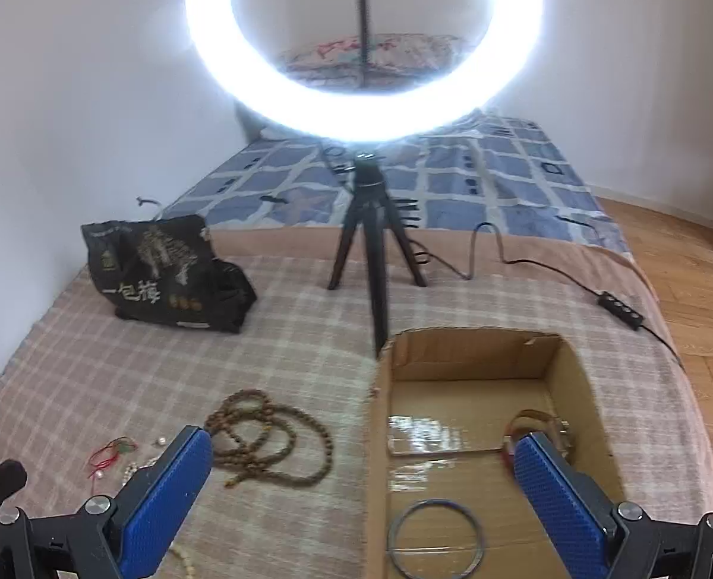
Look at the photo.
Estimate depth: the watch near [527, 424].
about 0.281 m
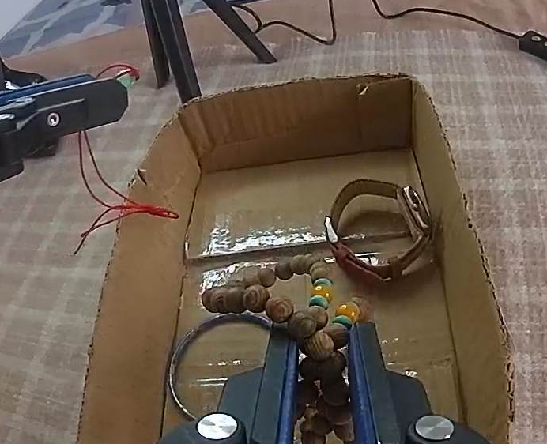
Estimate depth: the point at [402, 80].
about 0.287 m
